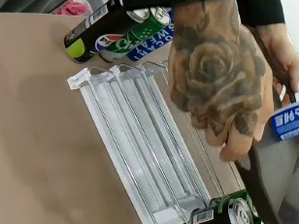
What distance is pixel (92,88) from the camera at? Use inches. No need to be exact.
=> 21
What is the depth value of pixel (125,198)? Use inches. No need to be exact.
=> 20
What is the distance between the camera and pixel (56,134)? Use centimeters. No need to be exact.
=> 46
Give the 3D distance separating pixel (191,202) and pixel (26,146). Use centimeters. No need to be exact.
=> 32
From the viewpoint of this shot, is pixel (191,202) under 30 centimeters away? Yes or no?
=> No.
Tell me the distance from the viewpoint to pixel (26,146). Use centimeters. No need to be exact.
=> 42
